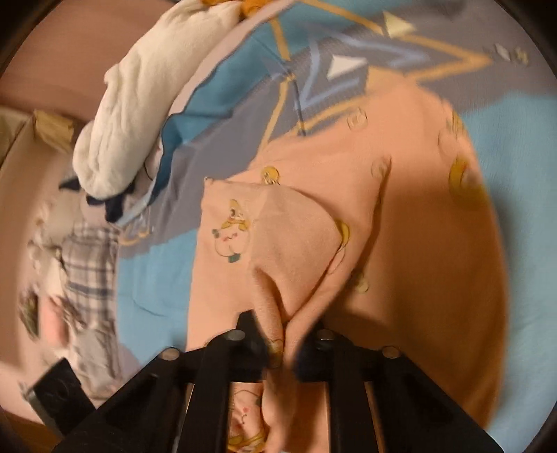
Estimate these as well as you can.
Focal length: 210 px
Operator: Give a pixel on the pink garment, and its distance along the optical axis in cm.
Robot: (400, 244), 8.6 cm
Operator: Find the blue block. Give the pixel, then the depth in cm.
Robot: not in the image
